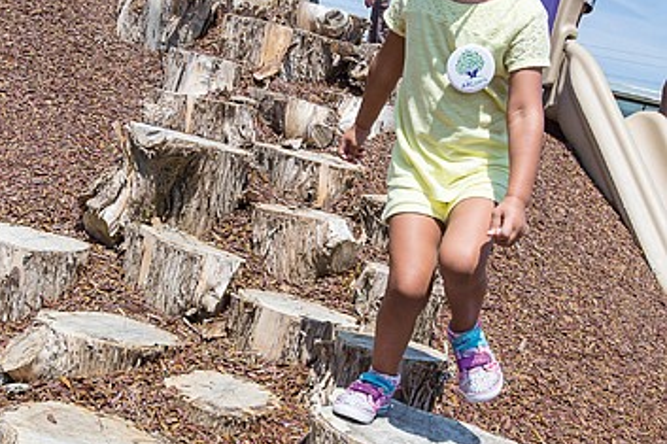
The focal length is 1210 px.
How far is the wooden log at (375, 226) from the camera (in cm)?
566.0
